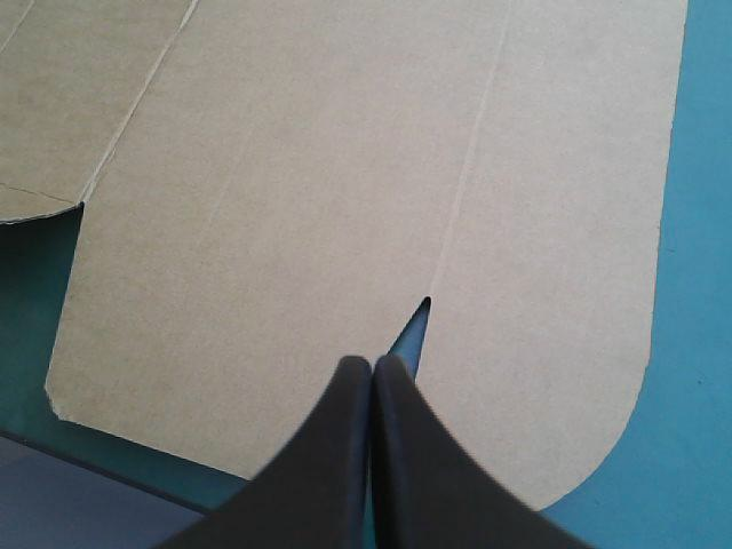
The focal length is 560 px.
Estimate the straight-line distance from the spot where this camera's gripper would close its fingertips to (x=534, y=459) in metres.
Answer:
0.157

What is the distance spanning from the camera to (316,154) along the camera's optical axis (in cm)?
30.7

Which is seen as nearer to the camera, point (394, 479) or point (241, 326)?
point (394, 479)

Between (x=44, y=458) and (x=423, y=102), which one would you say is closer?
(x=44, y=458)

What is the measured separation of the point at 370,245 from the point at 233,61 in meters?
0.141

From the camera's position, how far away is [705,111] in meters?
0.315

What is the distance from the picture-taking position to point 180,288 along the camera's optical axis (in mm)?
279

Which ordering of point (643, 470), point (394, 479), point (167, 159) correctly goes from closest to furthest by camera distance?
point (394, 479) → point (643, 470) → point (167, 159)

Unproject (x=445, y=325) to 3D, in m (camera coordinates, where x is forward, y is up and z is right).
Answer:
(0.271, -0.037, 0.039)

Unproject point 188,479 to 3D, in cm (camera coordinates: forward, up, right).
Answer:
(24.9, -10.1, -7.7)

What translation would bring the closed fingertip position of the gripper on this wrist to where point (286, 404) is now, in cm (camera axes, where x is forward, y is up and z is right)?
(13.5, -3.9, -3.7)

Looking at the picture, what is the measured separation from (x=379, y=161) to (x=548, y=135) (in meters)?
0.094

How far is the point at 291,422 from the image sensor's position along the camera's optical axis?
254mm

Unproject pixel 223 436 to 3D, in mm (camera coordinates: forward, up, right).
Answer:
(252, -84, -63)

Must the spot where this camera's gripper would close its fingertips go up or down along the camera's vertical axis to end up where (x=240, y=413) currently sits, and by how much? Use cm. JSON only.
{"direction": "down", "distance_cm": 4.3}

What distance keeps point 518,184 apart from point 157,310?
0.636ft

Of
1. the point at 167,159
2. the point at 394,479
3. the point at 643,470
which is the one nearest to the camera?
the point at 394,479

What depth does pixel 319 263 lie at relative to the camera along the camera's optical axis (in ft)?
0.929

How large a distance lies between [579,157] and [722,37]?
12.3 centimetres

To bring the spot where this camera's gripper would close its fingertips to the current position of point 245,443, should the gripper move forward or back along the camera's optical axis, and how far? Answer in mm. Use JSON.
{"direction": "forward", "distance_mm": 129}

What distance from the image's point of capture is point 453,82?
32.3 cm

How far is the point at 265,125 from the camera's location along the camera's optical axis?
315 millimetres

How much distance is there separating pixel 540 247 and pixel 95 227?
0.745ft

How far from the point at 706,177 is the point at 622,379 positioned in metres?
0.122

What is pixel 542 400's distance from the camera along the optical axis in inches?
10.13

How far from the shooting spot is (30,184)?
0.995 feet
